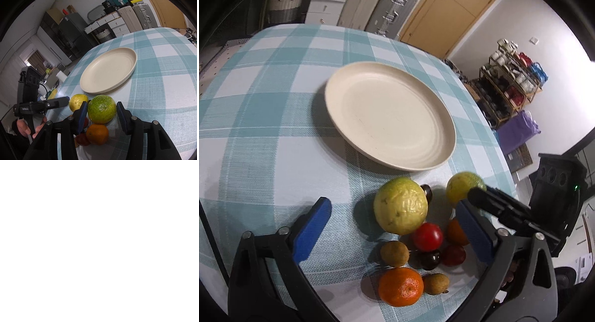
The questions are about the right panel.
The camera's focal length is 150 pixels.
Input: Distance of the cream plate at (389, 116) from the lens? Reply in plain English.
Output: The cream plate at (389, 116) sits about 0.209 m away.
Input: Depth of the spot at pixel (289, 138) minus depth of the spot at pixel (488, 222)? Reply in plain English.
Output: My estimate is 0.062 m.
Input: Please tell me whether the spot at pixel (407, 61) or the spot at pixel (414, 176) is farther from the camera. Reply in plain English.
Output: I think the spot at pixel (407, 61).
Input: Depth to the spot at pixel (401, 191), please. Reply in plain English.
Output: It's about 0.117 m away.
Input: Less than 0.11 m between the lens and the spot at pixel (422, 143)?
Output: Nope.
